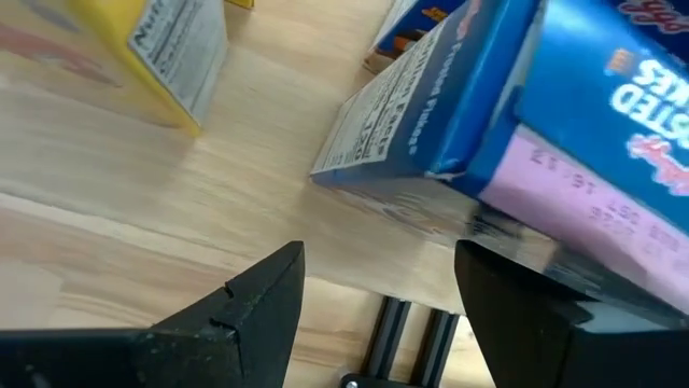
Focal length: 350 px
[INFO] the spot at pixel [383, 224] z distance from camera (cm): 17.8
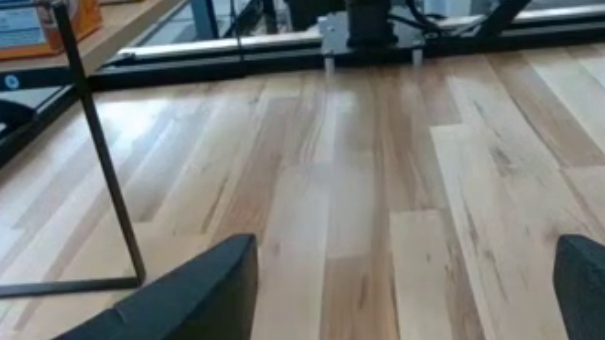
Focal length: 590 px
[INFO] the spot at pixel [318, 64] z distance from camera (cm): 74.9
